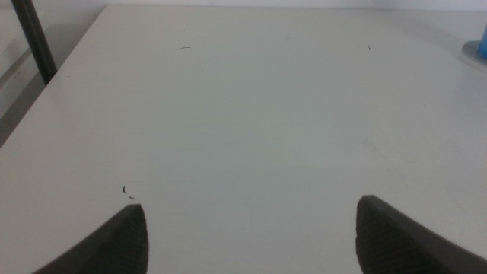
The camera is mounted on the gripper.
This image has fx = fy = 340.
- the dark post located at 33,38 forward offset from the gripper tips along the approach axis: 28.7 cm
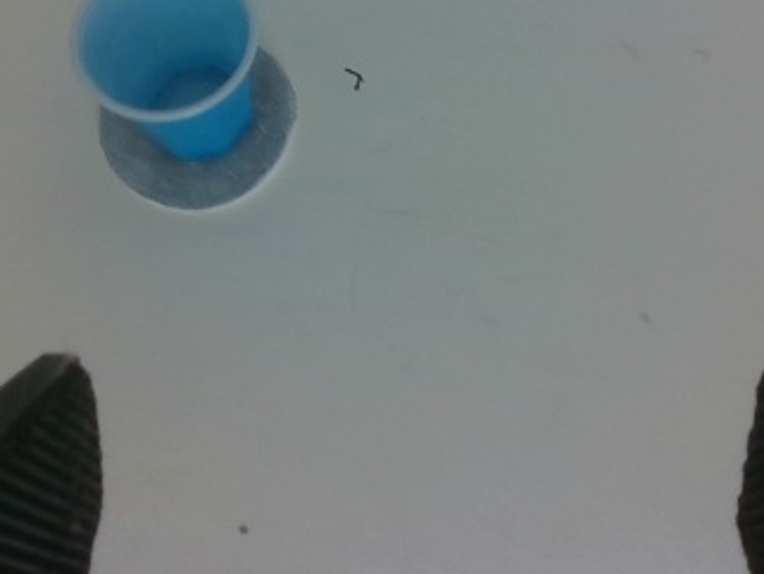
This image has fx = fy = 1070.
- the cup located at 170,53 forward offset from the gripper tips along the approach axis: 35.9 cm
